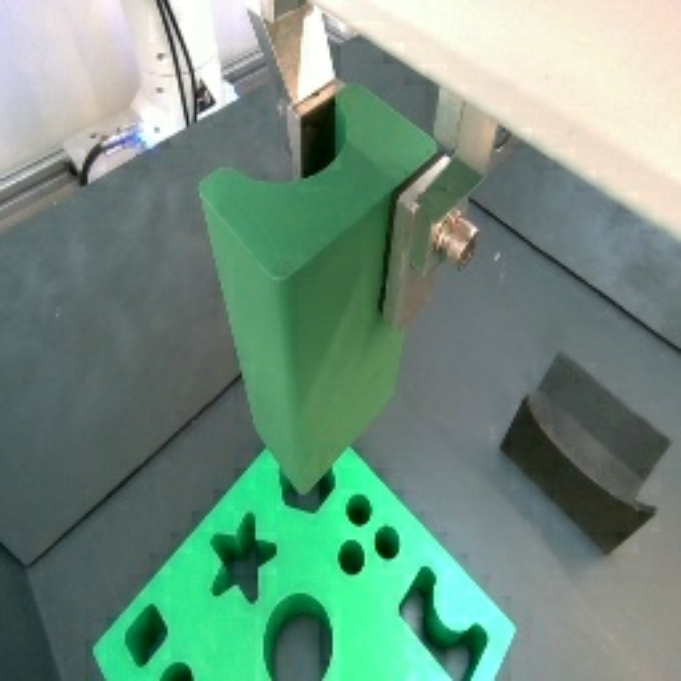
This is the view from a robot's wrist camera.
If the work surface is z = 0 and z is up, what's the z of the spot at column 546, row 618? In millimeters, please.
0
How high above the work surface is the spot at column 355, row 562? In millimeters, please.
21
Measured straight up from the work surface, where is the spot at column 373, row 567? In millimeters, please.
49
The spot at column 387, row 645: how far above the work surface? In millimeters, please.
49
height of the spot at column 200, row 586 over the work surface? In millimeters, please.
51
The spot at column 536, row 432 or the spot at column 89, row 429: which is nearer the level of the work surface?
spot at column 89, row 429
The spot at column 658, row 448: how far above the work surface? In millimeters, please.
29
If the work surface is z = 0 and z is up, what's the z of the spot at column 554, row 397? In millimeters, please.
17
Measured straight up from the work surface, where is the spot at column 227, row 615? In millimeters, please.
51
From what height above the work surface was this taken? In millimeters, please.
399
